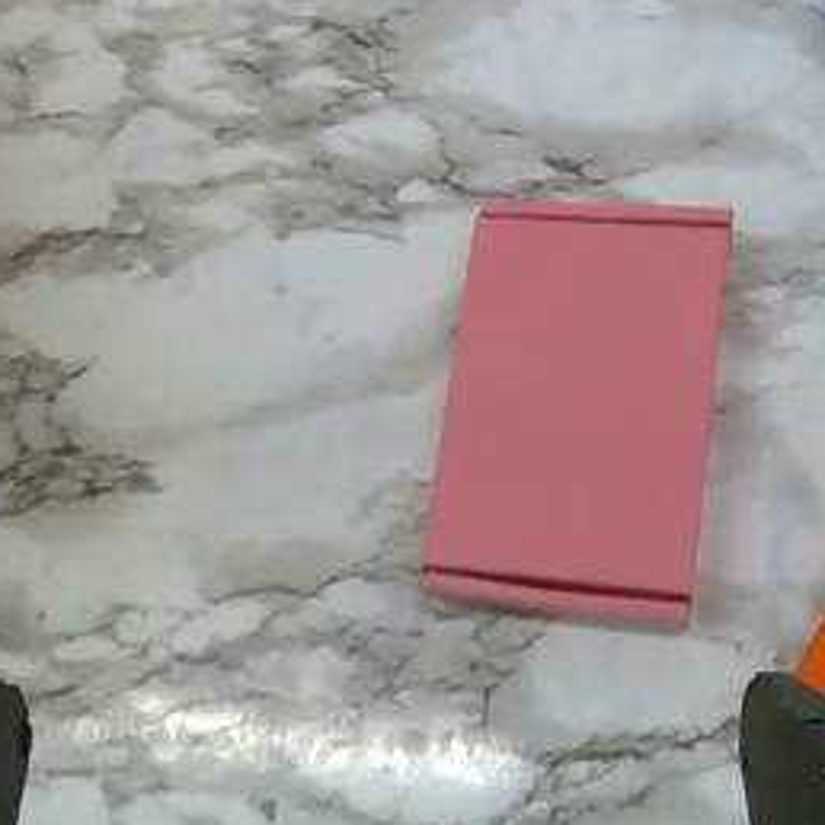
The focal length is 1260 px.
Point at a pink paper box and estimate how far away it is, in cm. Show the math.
Position in the image: (586, 350)
Edge pixels: (554, 613), (599, 206)
Size in pixels = √((599 - 554)² + (613 - 206)²) = 409 px
Actual size ≈ 13.2 cm
Distance from the camera = focal length × actual size / size in pixels = 1260 × 13.2 / 409 = 40.7 cm
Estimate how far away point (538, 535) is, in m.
0.37
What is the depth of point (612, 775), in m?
0.38
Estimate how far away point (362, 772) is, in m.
0.39
